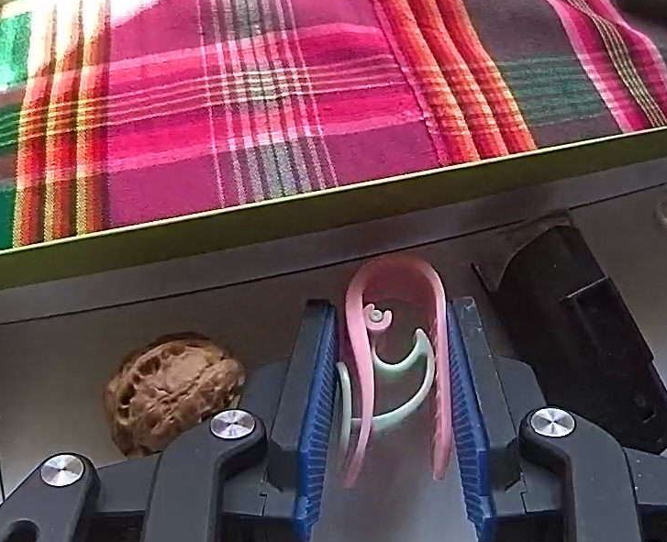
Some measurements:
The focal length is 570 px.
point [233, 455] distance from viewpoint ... 7.9 cm
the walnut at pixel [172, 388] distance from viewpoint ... 10.4 cm
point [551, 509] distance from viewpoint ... 6.9 cm
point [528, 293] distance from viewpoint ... 12.4 cm
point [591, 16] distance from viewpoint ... 19.3 cm
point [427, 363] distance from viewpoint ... 11.8 cm
